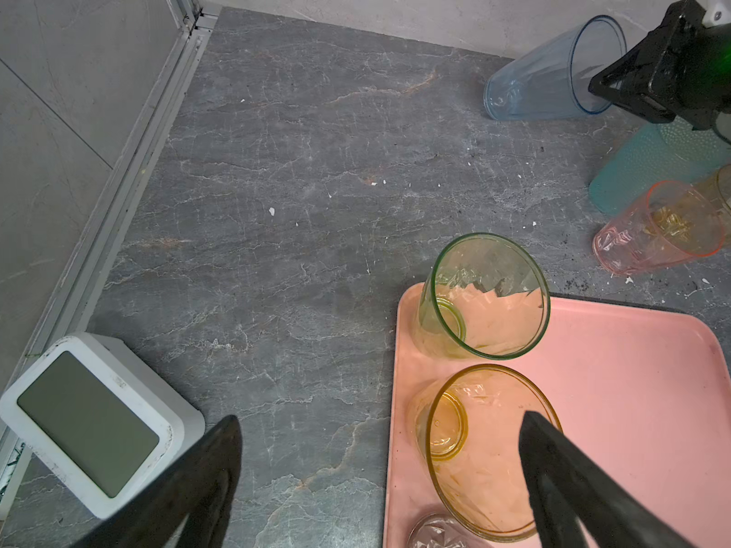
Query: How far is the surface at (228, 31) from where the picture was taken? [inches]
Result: 18.1 in.
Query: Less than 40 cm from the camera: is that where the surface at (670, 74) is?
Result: Yes.
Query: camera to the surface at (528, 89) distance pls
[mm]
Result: 355 mm.
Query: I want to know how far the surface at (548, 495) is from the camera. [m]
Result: 0.082 m.
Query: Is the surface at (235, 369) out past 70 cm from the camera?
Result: No.
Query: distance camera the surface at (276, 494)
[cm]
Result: 28.6 cm.
